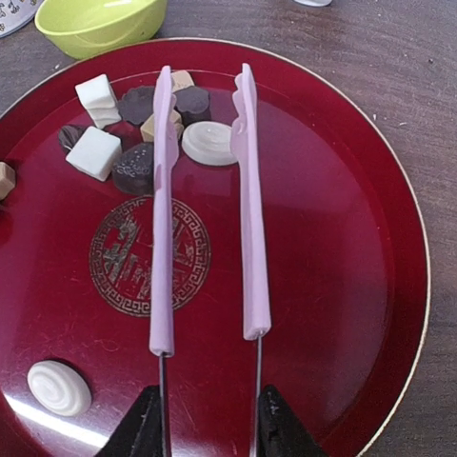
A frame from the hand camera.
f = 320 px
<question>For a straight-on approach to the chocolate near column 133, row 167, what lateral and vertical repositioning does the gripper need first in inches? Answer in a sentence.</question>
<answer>The lateral and vertical move bringing the gripper in line with the chocolate near column 133, row 167 is 1.6 inches left and 1.8 inches up.</answer>
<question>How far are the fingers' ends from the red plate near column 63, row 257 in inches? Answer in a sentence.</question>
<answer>The gap from the gripper tips to the red plate is around 5.0 inches.</answer>
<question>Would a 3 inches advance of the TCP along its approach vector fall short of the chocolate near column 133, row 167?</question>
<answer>yes</answer>
